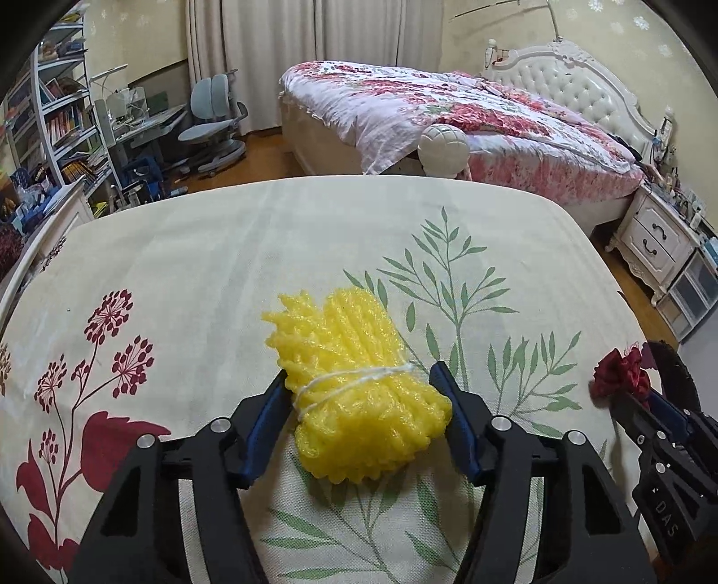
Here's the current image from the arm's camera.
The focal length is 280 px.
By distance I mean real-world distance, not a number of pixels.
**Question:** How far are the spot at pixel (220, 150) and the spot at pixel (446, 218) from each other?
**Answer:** 92.5 in

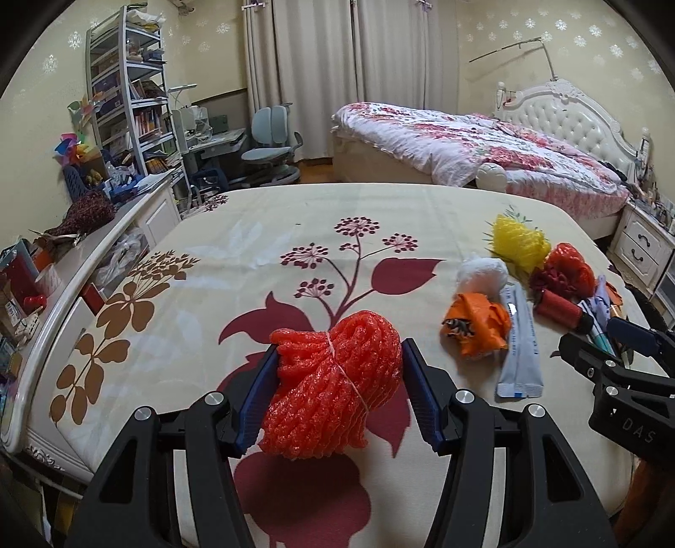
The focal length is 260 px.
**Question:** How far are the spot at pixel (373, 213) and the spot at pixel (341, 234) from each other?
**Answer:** 2.8 in

